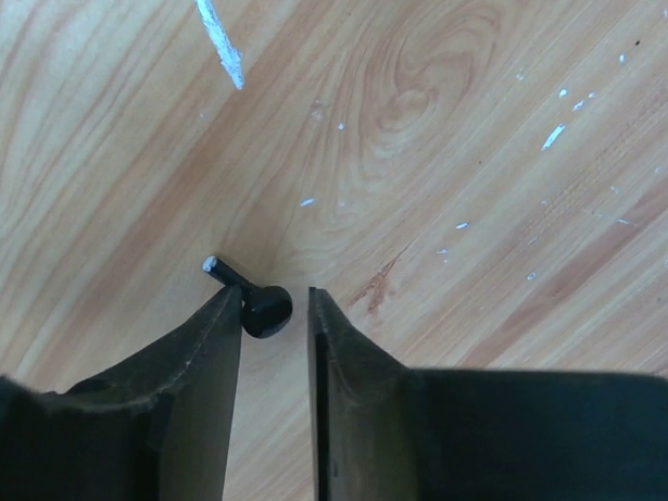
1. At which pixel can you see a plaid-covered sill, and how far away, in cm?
no plaid-covered sill in view
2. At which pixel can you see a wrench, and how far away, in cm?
not visible
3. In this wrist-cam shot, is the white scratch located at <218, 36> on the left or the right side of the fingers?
left
